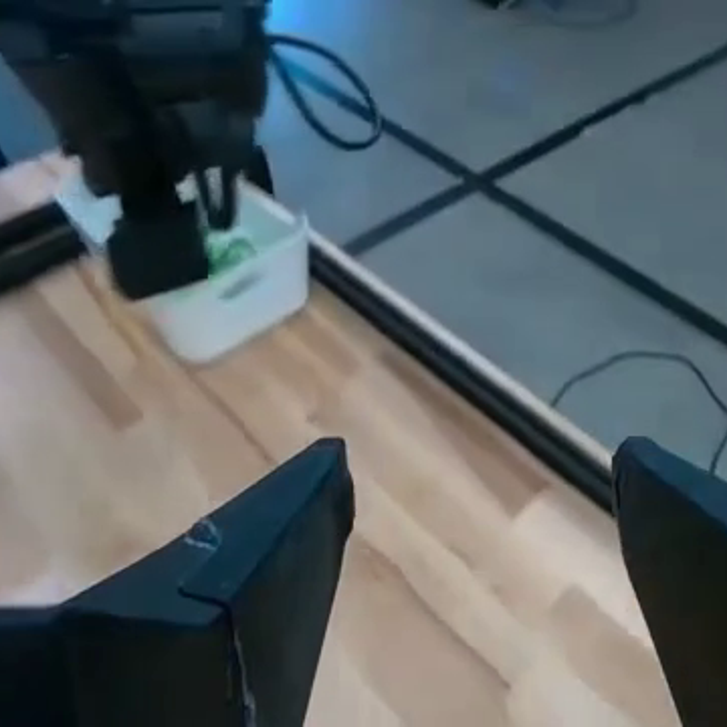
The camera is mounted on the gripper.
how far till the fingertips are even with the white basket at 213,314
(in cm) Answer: 37.7 cm forward.
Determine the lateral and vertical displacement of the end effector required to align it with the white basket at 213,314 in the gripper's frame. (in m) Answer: It's 0.174 m to the left and 0.083 m down in the gripper's frame.
